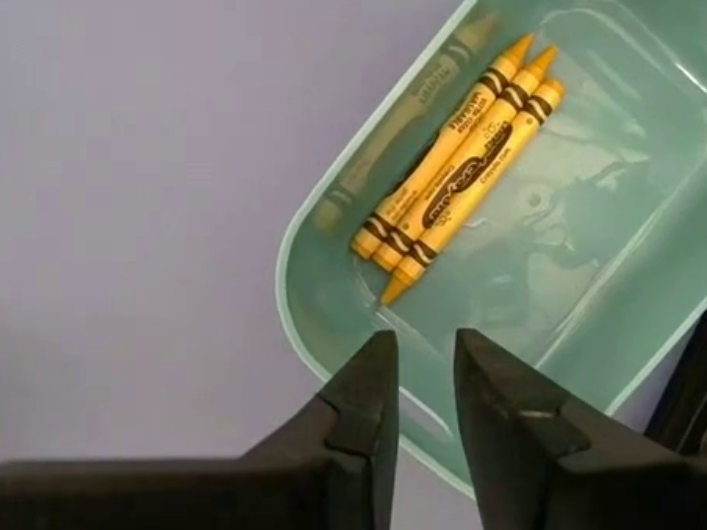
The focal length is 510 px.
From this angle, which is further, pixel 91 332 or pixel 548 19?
pixel 91 332

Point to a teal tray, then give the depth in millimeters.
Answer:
(606, 189), 170 millimeters

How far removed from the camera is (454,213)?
6.65 inches

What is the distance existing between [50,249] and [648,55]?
0.707 feet

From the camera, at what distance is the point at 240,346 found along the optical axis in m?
0.186

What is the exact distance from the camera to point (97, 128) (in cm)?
17.9

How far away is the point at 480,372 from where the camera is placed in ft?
0.268

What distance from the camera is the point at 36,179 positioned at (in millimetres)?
182

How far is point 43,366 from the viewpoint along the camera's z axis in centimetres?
19.1

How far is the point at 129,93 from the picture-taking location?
0.580ft

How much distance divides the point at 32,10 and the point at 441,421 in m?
0.199

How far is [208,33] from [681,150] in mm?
164

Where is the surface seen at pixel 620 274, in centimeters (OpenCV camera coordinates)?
(9.2, 0.3, 17.0)

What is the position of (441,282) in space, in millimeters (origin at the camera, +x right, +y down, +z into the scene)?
(31, 6, 178)

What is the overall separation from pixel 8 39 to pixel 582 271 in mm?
210

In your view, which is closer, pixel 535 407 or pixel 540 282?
pixel 535 407

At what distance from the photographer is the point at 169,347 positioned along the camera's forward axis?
188 mm
